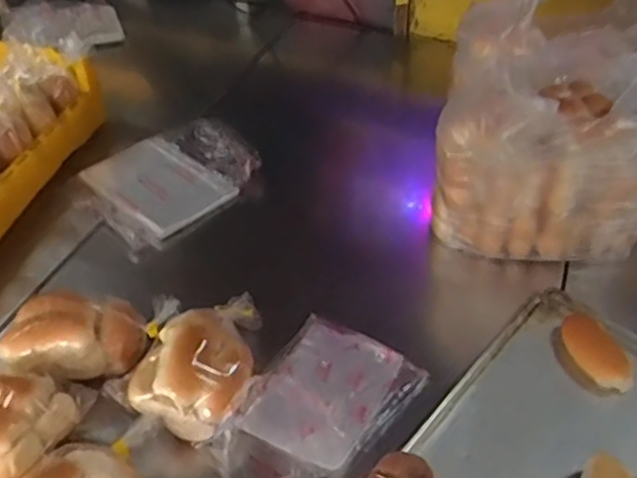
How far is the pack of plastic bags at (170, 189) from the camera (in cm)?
96.2
